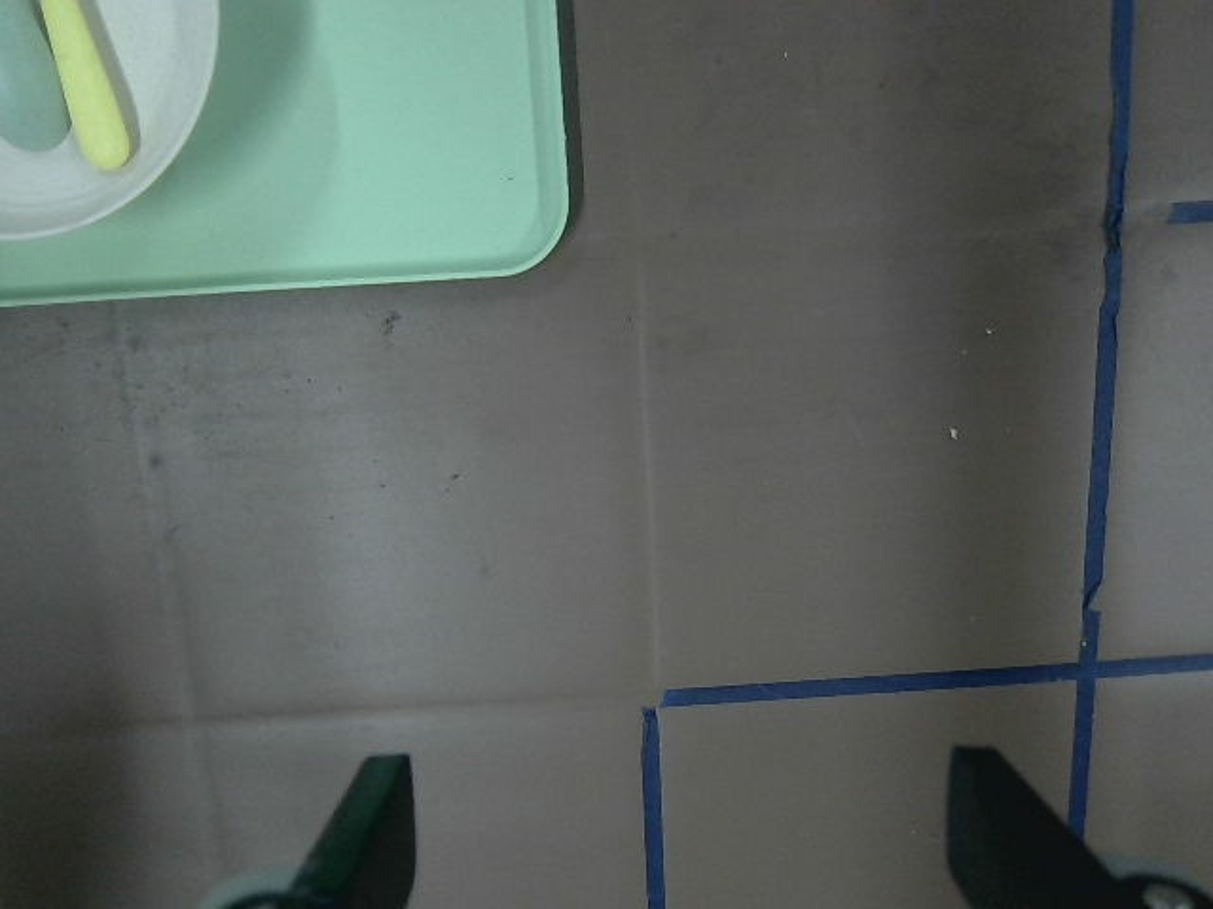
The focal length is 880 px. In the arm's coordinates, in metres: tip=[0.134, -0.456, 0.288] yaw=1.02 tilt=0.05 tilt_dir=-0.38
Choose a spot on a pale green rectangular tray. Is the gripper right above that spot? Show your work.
Pale green rectangular tray: pixel (376, 142)
Going straight down, the gripper lands at: (631, 485)
Gap right in the image ~ -0.118 m
Gap up in the image ~ 0.168 m
Image right, in the arm's axes = (cos(yaw), sin(yaw)) = (cos(1.02), sin(1.02)) = (0.523, 0.852)
Image up, in the arm's axes = (-sin(yaw), cos(yaw)) = (-0.852, 0.523)
Move = gap right * image right + gap up * image up = -0.118 * (0.523, 0.852) + 0.168 * (-0.852, 0.523) = (-0.205, -0.013) m
New position = tip + move = (0.134, -0.456) + (-0.205, -0.013) = (-0.071, -0.469) m
Distance to move = sqrt((-0.205)**2 + (-0.013)**2) = 0.205 m
Lined up (within 0.02 m)? 0.205 >= 0.02, so no
